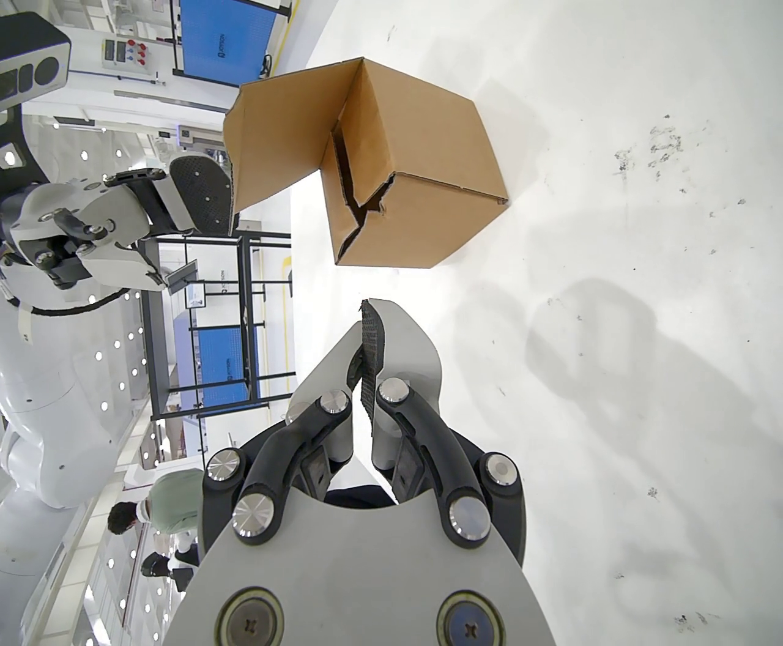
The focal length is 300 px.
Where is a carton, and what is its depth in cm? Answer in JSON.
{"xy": [404, 189], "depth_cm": 14.0}
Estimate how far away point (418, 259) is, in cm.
20.7
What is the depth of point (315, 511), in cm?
5.8
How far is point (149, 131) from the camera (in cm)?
379.7
